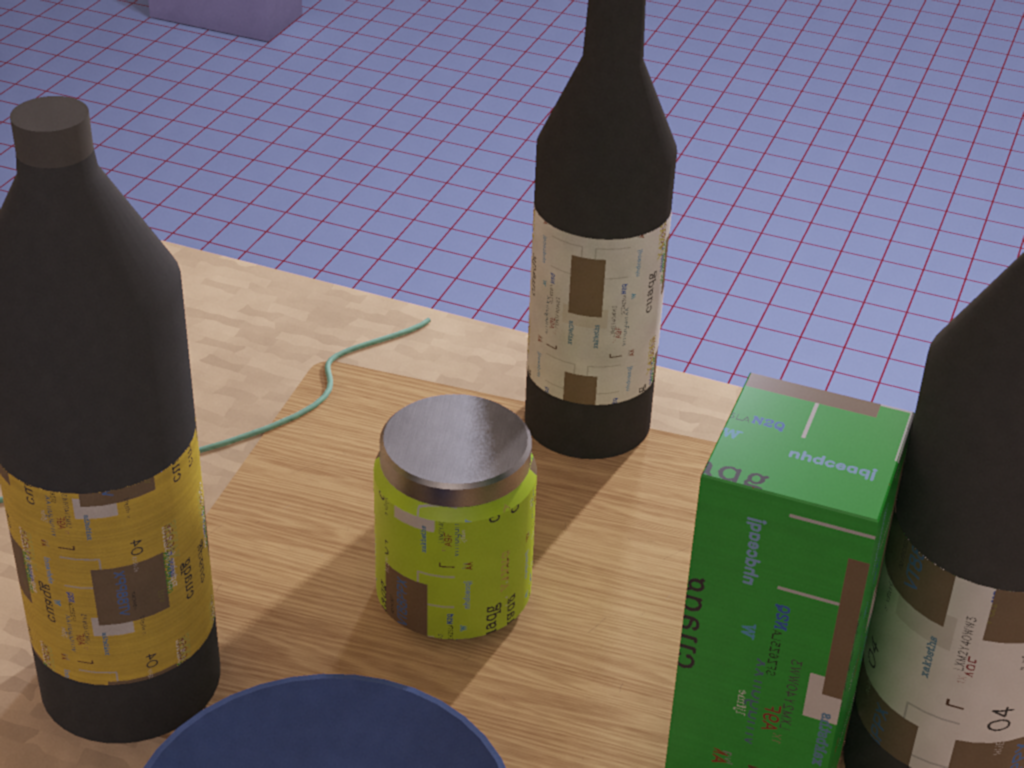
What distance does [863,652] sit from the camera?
2.585 ft

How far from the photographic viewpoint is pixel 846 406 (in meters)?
0.711

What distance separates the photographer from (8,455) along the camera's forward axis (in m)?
0.723

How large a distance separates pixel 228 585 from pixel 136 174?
1.780 meters

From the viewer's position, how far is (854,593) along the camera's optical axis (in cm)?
67.6

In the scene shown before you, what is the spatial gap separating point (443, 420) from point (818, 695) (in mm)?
241

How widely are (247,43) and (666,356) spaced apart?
3.683 feet

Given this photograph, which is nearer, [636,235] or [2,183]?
[636,235]

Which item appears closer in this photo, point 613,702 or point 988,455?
point 988,455

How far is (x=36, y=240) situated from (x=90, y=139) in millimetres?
45

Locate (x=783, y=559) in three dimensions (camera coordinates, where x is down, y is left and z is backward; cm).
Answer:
(7.0, -10.8, -68.0)

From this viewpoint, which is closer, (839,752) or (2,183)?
(839,752)

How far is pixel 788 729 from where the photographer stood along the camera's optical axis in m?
0.731

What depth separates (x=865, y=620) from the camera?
2.419 ft

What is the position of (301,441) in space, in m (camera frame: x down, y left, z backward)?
(0.034, 0.124, -1.004)

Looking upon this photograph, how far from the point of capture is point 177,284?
71.0 cm

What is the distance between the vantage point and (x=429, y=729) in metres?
0.784
